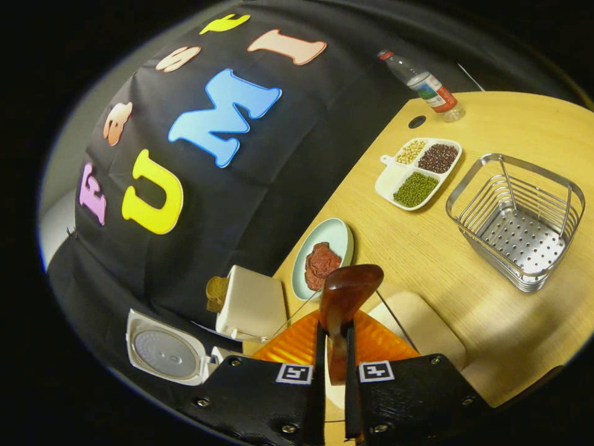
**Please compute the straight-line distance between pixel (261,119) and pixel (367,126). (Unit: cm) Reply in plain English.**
The distance from pixel (261,119) to pixel (367,126) is 35.9 cm.

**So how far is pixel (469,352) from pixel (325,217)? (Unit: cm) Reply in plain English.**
The Euclidean distance from pixel (469,352) to pixel (325,217) measures 53.5 cm.

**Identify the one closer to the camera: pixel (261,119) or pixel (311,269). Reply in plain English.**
Comparing how far pixel (261,119) and pixel (311,269) are from the camera, the nearer is pixel (311,269).

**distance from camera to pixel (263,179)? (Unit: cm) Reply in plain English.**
From the viewpoint of this photo, pixel (263,179) is 65.8 cm away.

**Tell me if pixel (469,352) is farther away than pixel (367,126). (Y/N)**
N

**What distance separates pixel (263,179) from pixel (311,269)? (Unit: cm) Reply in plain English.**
Pixel (263,179) and pixel (311,269) sit about 38.7 cm from each other.

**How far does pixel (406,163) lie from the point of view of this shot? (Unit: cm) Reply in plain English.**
Relative to the camera, pixel (406,163) sits at a depth of 35.3 cm.

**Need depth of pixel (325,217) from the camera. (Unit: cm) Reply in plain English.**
Pixel (325,217) has a depth from the camera of 59.8 cm.

